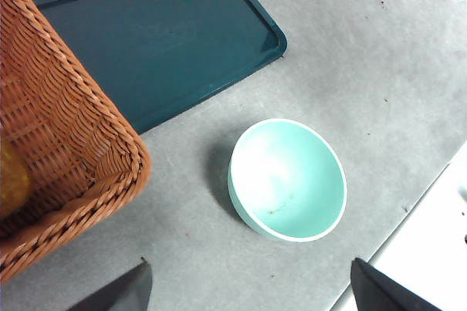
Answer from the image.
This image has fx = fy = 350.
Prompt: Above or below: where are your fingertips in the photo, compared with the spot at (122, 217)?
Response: Below.

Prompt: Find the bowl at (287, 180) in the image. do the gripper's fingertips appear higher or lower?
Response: Lower.

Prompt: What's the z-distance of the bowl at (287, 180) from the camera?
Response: Around 0.386 metres.

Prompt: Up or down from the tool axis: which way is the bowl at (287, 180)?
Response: Down.

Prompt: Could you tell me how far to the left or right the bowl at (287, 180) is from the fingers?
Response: Right 0.037 metres.

